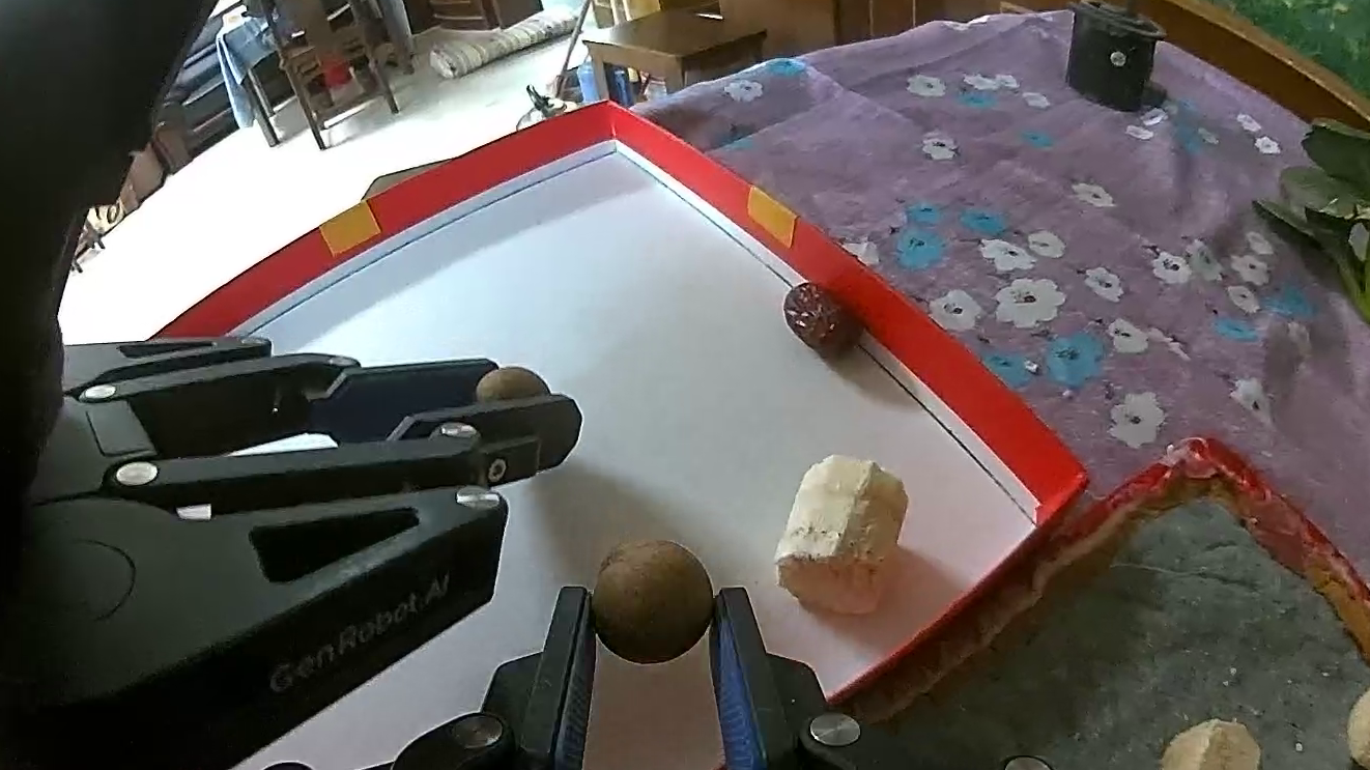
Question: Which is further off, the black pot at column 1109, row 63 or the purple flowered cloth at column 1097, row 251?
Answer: The black pot.

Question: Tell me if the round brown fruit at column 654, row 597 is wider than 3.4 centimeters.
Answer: No.

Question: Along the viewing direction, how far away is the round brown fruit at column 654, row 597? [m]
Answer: Roughly 0.109 meters.

